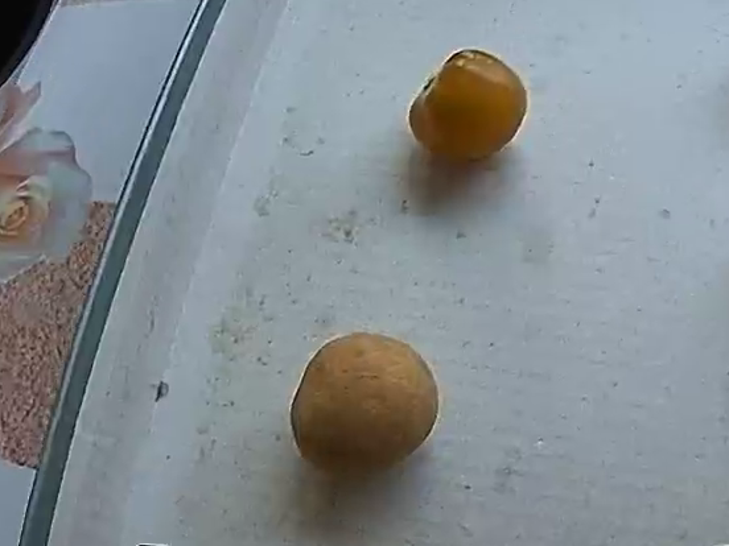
Input: If detections are sorted by top-left-origin y in descending order, which comes first, the tan fruit near (x=365, y=398) or the orange fruit near (x=465, y=104)?
Output: the tan fruit
Input: Scanning the photo from top to bottom, do you reach the orange fruit near (x=465, y=104) after the tan fruit near (x=365, y=398)?
Output: no
